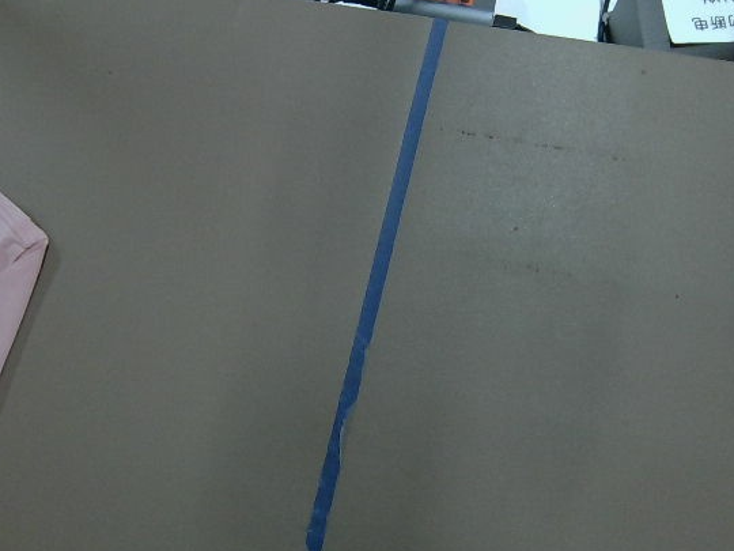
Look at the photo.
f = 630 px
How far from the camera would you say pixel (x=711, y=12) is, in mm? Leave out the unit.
436
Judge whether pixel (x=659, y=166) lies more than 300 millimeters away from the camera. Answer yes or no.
Yes
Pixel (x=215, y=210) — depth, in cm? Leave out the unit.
40.6
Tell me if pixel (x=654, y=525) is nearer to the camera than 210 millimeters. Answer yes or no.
No
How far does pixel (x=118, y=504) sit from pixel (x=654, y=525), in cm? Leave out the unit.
30.2
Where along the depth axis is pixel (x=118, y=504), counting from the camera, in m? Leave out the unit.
0.368
